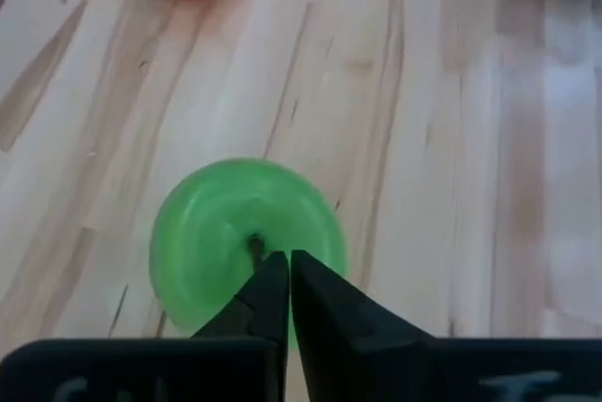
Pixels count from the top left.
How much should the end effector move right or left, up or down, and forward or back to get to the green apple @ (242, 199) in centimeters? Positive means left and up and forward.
+1, +1, +2
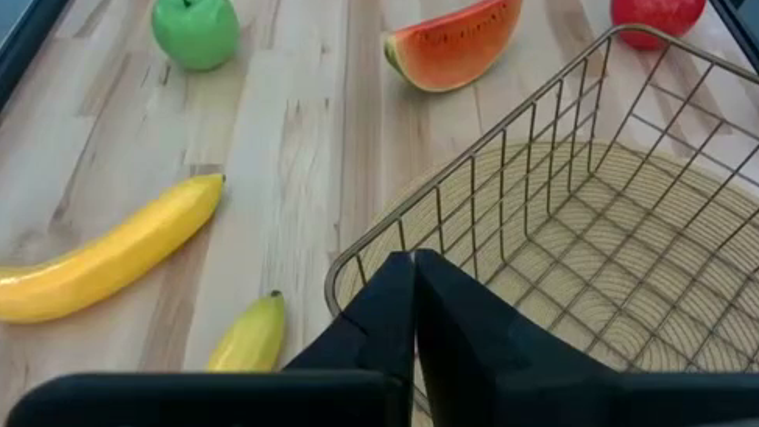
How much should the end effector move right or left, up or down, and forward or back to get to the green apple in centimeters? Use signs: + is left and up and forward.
+16, +4, +38
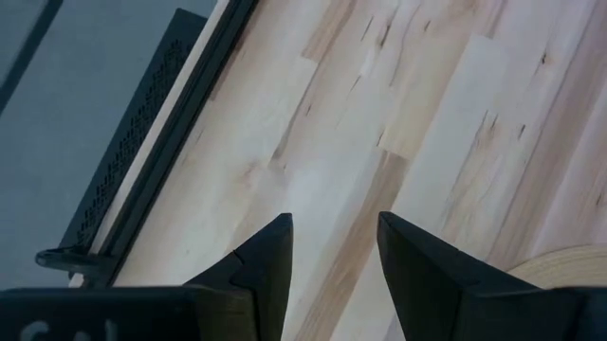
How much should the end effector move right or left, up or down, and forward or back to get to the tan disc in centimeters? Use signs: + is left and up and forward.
-23, -12, +13
